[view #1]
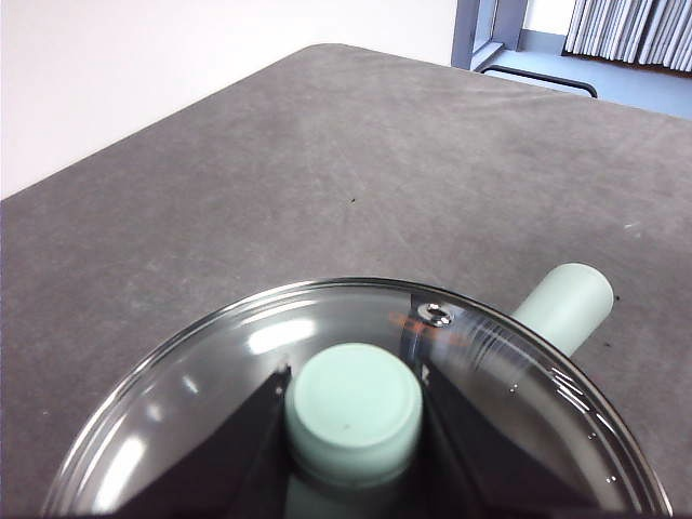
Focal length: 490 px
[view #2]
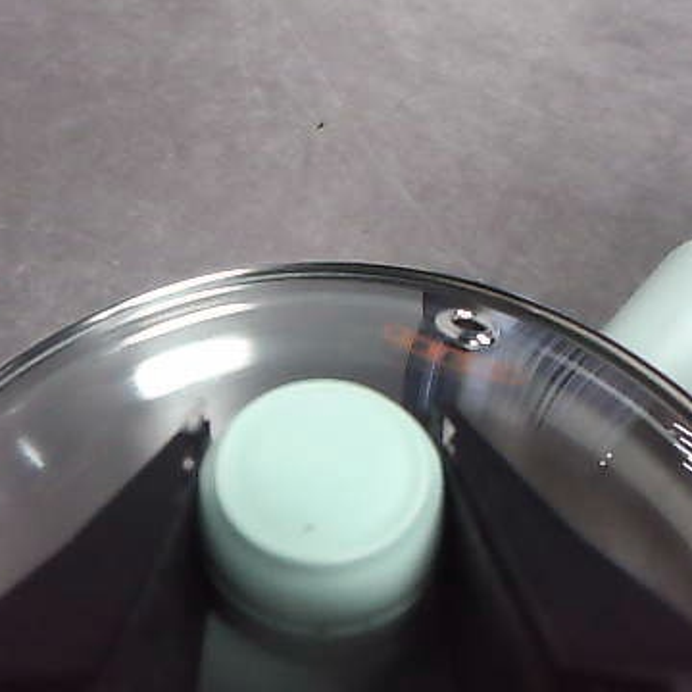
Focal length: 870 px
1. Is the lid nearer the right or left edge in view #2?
left
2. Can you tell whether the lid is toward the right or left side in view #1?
left
